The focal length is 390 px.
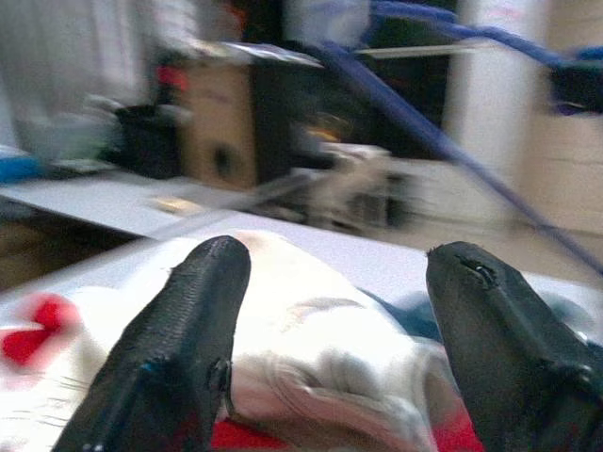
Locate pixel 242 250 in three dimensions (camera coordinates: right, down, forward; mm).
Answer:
(-17, 7, 102)

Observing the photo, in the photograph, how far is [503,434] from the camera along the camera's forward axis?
0.069m

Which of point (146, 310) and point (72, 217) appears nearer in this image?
point (146, 310)

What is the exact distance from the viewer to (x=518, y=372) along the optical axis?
2.47 inches

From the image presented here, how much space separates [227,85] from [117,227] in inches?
16.90

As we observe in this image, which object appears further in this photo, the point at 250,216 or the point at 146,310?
the point at 250,216

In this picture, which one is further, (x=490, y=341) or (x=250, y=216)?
(x=250, y=216)

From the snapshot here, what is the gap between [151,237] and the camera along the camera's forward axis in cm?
79.5

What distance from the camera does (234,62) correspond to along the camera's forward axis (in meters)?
0.925

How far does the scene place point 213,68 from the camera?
37.72 inches

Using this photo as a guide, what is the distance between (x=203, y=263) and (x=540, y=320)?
6.5 centimetres

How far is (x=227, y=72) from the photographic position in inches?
36.92

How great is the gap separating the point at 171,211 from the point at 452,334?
2.900 ft

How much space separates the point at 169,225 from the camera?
842 millimetres

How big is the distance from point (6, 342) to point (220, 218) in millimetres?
487

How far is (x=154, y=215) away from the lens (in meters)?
0.885

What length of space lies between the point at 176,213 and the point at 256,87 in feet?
1.199

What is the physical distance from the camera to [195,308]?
67mm

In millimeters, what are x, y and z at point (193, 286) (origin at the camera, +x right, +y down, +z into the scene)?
(-21, 12, 72)

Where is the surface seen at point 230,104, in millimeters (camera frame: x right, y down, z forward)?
(-186, -304, 954)

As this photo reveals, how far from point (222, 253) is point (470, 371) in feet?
0.196
